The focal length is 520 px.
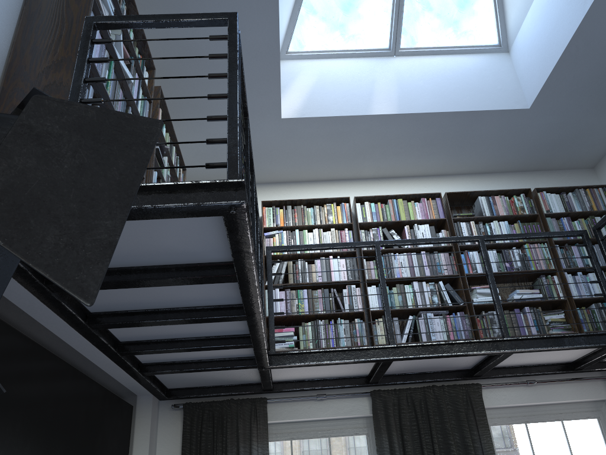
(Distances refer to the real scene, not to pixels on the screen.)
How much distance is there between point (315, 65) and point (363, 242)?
1.82 metres

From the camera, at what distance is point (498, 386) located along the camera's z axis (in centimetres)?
450

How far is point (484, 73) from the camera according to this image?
4.90 m

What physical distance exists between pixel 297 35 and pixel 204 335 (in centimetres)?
297

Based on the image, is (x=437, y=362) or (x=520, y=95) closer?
(x=437, y=362)

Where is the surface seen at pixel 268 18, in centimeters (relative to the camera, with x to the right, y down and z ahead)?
(-24, -130, 365)

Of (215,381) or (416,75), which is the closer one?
(215,381)

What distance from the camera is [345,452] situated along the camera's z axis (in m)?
4.34

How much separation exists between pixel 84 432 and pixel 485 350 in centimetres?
266

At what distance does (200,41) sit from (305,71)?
4.35ft

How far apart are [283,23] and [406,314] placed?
9.21ft

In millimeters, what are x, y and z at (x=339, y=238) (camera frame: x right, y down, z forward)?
(340, 298, 4893)

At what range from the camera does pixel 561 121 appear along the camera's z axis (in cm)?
489

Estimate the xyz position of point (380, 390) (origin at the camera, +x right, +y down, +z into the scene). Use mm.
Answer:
(648, 1532, 4366)

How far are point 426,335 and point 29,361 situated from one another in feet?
10.2

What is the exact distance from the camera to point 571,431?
447cm

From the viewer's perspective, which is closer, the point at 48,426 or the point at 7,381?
the point at 7,381

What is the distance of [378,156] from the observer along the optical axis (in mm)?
5190

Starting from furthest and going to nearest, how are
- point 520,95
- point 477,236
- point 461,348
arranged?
point 520,95 > point 477,236 > point 461,348

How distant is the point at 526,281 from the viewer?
495cm

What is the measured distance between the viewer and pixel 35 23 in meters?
2.19

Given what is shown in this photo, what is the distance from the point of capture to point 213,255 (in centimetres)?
218

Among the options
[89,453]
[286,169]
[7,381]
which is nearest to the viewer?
[7,381]
